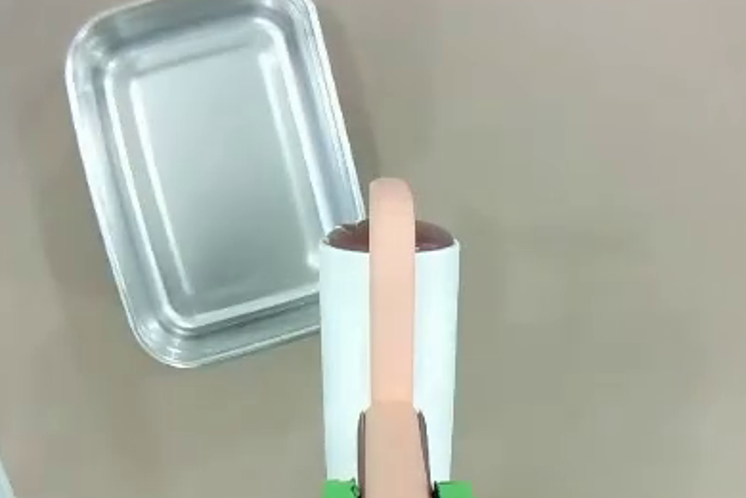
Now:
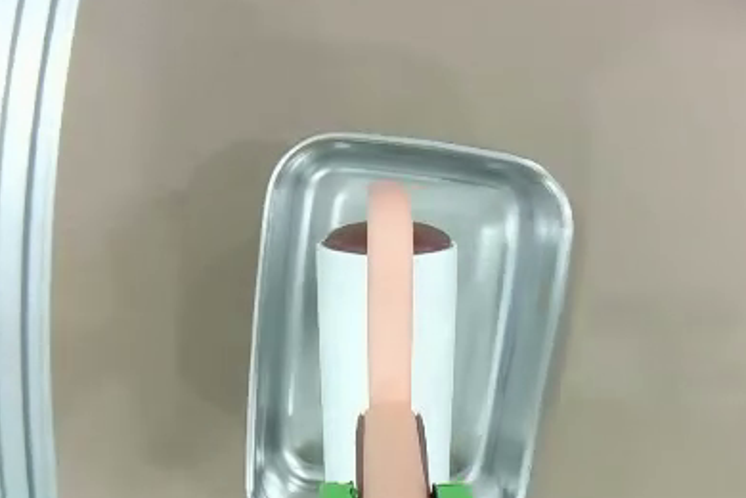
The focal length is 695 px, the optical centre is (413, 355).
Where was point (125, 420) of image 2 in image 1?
[27, 344]
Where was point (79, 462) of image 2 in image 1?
[3, 403]
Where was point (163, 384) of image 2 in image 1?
[47, 296]
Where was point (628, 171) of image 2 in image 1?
out of view
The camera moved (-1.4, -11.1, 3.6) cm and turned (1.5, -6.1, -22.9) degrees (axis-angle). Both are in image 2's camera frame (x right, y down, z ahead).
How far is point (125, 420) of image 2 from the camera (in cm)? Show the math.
Match in image 1: (27, 344)
Lens distortion: too large to triangulate
Depth: about 34.8 cm
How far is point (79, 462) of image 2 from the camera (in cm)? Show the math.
Match in image 1: (3, 403)
Lens distortion: too large to triangulate
Depth: about 35.2 cm
